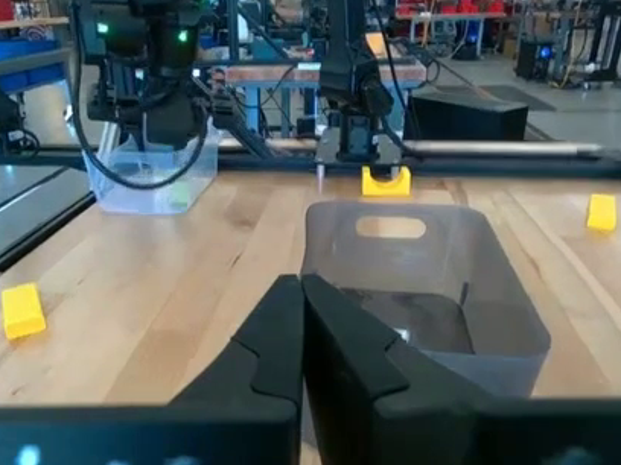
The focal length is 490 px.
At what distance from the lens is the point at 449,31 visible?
15.784 ft

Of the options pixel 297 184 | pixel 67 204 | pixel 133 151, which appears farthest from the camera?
pixel 297 184

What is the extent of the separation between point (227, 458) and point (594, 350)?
41.1 cm

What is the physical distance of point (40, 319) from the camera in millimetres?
387

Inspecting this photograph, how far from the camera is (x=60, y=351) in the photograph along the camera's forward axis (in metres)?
0.367

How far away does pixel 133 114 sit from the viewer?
1.716 feet

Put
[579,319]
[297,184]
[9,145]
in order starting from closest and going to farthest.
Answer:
1. [579,319]
2. [297,184]
3. [9,145]

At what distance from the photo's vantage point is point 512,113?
2.456 meters

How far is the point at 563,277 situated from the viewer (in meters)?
0.476

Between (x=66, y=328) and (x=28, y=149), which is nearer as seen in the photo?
(x=66, y=328)

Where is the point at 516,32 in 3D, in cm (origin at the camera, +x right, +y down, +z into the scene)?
(198.8, -195.2, 491.4)

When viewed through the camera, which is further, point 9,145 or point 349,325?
point 9,145

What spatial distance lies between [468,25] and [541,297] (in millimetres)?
5026

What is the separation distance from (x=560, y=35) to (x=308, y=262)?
17.167 ft

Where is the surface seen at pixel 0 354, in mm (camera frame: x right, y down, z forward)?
(-242, 96, 362)

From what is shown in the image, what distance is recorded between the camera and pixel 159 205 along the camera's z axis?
23.84 inches

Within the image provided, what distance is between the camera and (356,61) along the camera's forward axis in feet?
2.192

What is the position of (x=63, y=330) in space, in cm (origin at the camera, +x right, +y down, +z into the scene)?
(-20.5, 8.1, 39.1)

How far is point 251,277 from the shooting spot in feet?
1.553

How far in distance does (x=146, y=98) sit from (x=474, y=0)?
16.135 feet

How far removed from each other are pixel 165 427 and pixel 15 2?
4298 mm

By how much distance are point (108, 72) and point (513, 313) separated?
0.457m

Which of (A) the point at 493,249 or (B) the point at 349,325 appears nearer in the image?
(B) the point at 349,325
